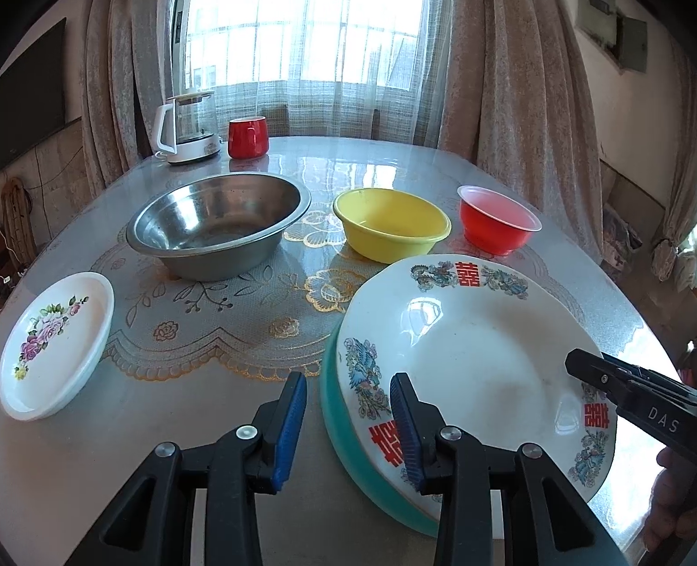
Point to the red bowl. Answer: x=499, y=221
Next, the distance between the surface at x=317, y=515 and the steel bowl at x=218, y=221. Report lengths in cm. Use a full sentence. Answer: Taking depth into account, the surface at x=317, y=515 and the steel bowl at x=218, y=221 are 28.7 cm apart.
Distance between the surface at x=188, y=387 and the teal plate at x=345, y=438 please
Report lengths in cm. Use a full sentence. Answer: The real-world distance between the surface at x=188, y=387 and the teal plate at x=345, y=438 is approximately 10.5 cm.
Give the 3D distance separating the red mug at x=247, y=137 and the surface at x=204, y=156. Report lengths in cm. Use a full sentence. Answer: The distance of the red mug at x=247, y=137 from the surface at x=204, y=156 is about 12.1 cm.
